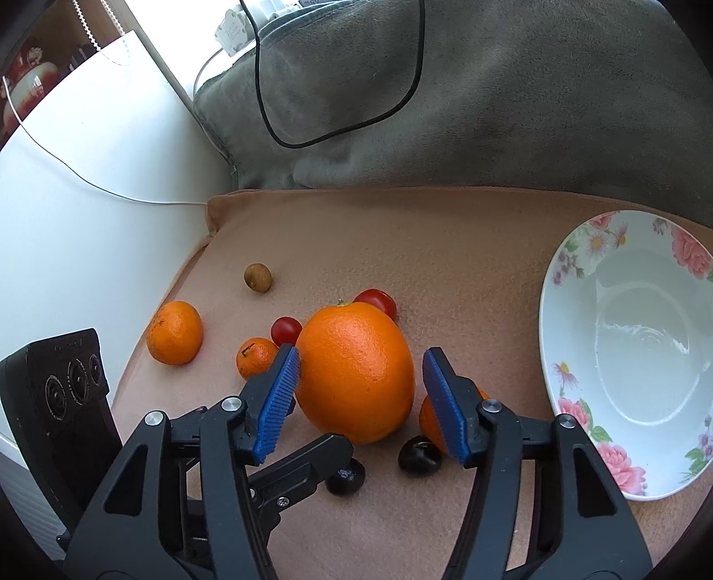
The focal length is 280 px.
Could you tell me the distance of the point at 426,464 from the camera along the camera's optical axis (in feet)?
0.363

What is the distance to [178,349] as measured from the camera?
0.742 feet

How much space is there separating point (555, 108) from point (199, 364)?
365 mm

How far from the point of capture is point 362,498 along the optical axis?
0.121m

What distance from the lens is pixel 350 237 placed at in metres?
0.252

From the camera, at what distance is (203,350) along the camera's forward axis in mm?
247

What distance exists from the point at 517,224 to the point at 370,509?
0.216 metres

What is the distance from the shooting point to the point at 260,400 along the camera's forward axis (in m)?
0.079

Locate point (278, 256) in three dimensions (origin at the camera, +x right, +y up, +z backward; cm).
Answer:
(-8.4, 2.7, -28.3)

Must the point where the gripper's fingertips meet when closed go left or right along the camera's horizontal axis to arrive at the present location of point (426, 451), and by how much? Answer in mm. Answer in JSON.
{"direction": "right", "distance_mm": 33}

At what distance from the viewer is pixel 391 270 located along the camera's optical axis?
21.2cm

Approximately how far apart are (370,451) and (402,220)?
184 millimetres

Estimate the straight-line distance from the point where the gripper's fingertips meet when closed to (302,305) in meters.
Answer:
0.112

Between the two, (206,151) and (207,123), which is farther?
(206,151)

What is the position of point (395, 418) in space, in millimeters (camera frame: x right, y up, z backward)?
(18, -64, -117)

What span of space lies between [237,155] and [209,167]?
0.060 metres

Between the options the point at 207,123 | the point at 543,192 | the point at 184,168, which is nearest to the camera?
the point at 543,192

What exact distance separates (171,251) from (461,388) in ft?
1.346

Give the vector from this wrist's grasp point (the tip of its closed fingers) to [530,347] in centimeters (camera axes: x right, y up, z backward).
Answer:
(10.0, -0.2, -0.6)

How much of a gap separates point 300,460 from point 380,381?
0.048 m

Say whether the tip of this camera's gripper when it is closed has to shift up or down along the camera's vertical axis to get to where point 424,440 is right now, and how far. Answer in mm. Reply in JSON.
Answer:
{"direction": "down", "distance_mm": 44}

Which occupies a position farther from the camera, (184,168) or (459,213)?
(184,168)

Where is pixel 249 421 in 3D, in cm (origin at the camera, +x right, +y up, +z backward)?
(-3.3, -4.2, -7.1)

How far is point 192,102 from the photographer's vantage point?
0.289m

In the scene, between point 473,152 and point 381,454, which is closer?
point 381,454

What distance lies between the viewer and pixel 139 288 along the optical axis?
0.300 m

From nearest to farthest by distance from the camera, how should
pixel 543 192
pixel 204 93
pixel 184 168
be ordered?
1. pixel 543 192
2. pixel 204 93
3. pixel 184 168
